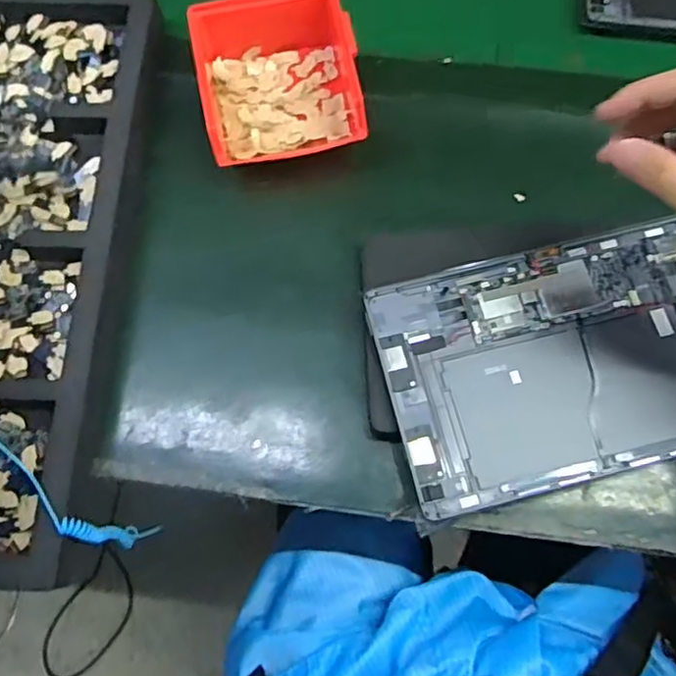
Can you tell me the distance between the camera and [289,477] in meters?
0.455

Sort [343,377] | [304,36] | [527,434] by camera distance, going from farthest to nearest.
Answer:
1. [304,36]
2. [343,377]
3. [527,434]

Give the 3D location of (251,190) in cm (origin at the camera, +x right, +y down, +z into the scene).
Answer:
(-7.3, -12.4, 53.7)

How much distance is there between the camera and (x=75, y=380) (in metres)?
0.441

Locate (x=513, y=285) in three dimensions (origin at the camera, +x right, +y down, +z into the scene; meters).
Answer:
(0.130, -0.039, 0.464)

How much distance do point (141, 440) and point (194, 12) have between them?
0.339 metres

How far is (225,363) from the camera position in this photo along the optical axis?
1.618ft

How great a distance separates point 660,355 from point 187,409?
1.134ft

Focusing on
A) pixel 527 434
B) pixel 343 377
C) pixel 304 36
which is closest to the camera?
pixel 527 434

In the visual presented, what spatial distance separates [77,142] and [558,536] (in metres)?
0.482

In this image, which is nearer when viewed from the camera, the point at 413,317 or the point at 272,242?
the point at 413,317

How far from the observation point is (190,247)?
0.525 meters

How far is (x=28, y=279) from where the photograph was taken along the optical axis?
0.491m

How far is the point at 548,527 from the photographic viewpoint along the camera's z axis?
0.428m

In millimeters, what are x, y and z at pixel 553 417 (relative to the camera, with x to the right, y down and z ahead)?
(149, 55, 435)

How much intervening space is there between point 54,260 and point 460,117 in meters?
0.364

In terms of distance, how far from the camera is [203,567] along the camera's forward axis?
114.3 cm

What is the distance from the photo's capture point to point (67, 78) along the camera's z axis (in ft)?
1.806

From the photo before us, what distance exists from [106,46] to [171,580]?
0.899 m

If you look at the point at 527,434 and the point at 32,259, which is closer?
the point at 527,434

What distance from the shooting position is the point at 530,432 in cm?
43.3

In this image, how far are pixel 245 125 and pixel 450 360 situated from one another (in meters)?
0.267

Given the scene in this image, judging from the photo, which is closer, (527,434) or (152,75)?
(527,434)
